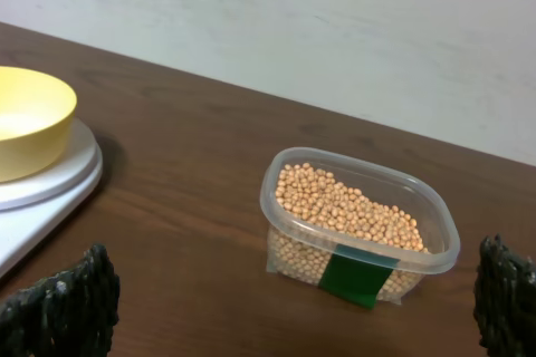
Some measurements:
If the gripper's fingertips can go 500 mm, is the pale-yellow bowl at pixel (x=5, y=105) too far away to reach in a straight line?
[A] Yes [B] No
B

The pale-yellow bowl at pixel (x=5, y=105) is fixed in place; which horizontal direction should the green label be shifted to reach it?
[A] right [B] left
B

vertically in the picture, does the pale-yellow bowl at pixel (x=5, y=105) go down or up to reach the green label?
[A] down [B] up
A

